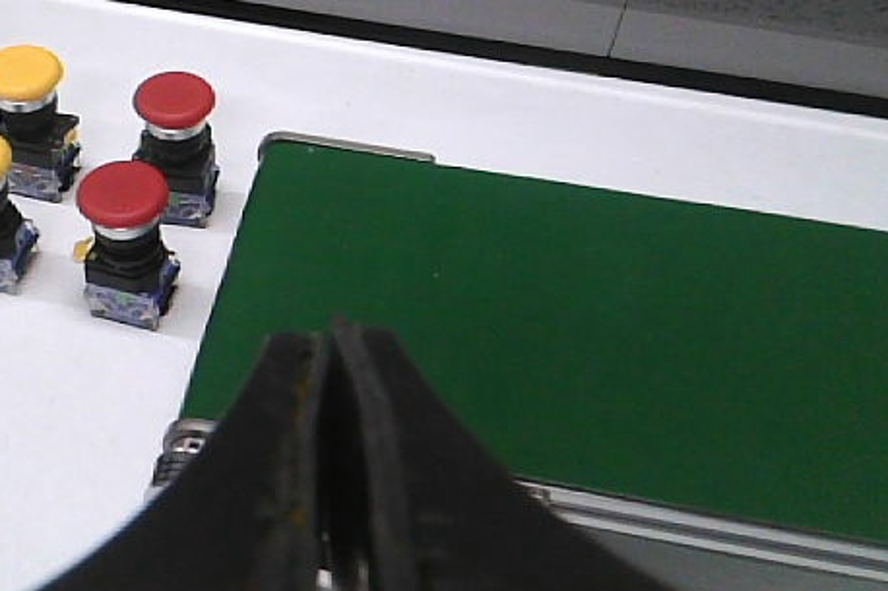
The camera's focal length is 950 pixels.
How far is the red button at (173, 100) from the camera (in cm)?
43.9
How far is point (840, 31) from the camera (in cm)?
55.0
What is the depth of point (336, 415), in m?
0.104
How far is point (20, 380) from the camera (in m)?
0.418
